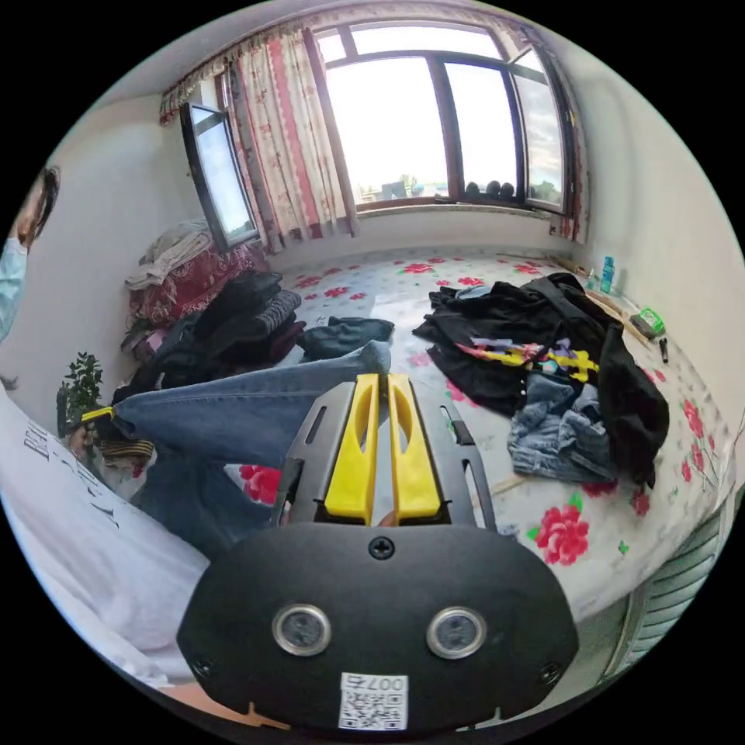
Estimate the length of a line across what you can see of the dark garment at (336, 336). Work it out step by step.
Physical span ≈ 31.3 cm
Edges: (302, 348), (384, 320)
Span in the image = √((384 − 302)² + (348 − 320)²) = 87 px
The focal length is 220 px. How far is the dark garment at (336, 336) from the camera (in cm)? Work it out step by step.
Distance = focal length × physical span / span in the image = 220 × 31.3 / 87 = 79.1 cm
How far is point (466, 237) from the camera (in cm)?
147.5
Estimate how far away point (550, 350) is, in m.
0.470
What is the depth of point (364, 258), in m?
1.634
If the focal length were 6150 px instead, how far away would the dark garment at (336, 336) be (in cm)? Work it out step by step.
Distance = focal length × physical span / span in the image = 6150 × 31.3 / 87 = 2212.6 cm
